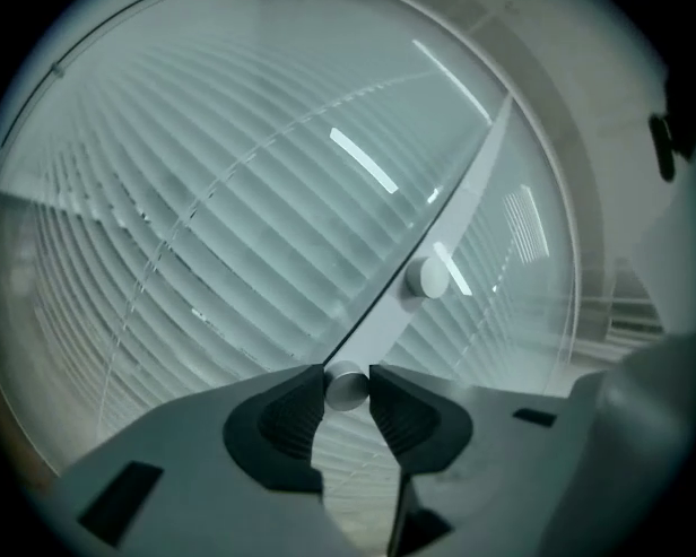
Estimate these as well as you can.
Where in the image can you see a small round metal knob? (347,389)
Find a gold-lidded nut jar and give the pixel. There isn't a gold-lidded nut jar in this view.
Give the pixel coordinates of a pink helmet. I can't see the pink helmet here.
